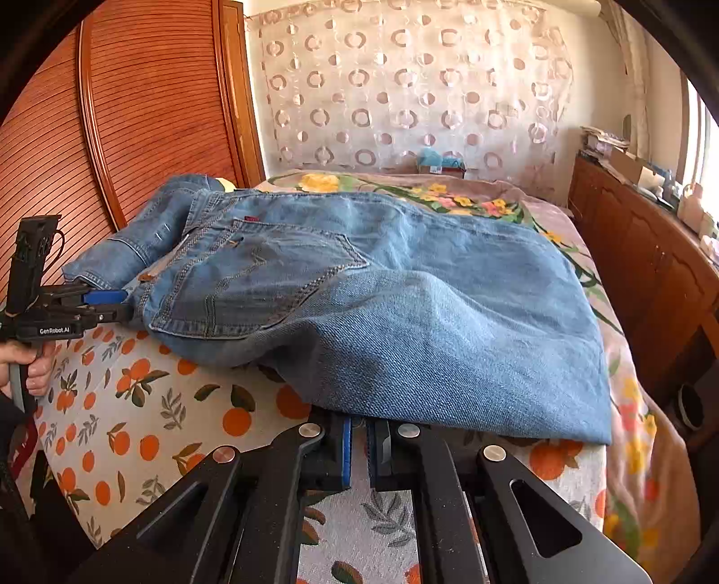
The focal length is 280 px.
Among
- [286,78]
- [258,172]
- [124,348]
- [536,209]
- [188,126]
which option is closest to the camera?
[124,348]

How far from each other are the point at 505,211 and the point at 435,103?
3.179ft

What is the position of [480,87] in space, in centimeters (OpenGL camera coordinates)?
(74.5, 132.1, -116.7)

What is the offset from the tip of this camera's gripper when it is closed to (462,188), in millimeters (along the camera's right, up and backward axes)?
(470, 565, -973)

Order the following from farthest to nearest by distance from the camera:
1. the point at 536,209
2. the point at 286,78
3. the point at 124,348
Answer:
the point at 286,78, the point at 536,209, the point at 124,348

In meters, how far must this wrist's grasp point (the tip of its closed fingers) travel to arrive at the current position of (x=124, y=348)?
0.27

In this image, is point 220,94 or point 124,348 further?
point 220,94

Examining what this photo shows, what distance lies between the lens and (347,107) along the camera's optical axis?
1.51 metres

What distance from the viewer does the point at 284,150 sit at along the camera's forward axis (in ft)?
6.06

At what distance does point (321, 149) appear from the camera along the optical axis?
1788mm

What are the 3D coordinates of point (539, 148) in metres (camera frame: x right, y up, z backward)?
(1.132, 0.989, -1.253)

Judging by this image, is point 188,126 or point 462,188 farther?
point 462,188

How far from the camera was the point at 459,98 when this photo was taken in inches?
50.14

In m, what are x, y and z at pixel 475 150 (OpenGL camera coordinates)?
(0.759, 1.008, -1.471)

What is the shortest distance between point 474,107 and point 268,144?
4.931 ft

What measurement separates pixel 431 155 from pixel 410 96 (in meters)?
0.42

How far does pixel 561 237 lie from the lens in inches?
32.72

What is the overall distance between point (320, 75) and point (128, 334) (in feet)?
6.34

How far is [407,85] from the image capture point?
1311 millimetres

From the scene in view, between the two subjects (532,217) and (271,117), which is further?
(271,117)

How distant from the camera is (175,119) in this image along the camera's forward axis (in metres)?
0.71

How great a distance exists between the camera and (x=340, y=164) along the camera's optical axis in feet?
6.03

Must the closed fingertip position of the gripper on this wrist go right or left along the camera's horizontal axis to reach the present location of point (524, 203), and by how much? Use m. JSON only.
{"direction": "right", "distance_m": 0.740}

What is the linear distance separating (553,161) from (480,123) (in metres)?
0.53

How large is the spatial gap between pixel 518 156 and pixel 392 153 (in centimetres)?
84.6

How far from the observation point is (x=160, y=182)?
2.485ft
